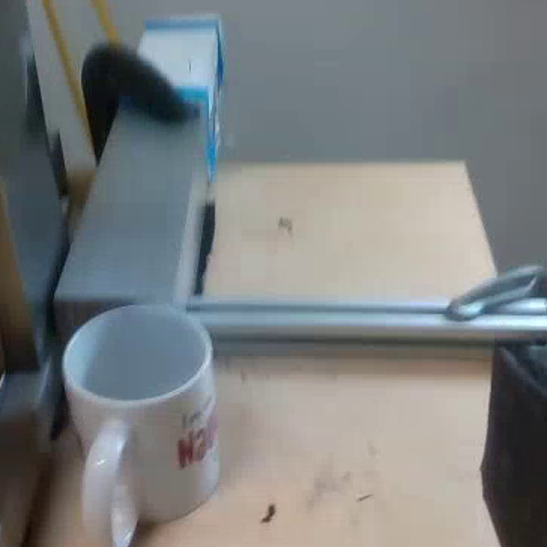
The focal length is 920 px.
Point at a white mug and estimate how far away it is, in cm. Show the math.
Pixel: (137, 364)
Edges: (130, 307), (159, 520)
Size in the image = sqrt((159 - 130)**2 + (520 - 307)**2) = 215 px
Physical size ~ 11.7 cm
Distance from the camera = focal length * physical size / size in the image = 920 * 11.7 / 215 = 50.1 cm
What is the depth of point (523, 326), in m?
0.585
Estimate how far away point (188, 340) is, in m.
0.510
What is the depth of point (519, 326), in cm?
58.6
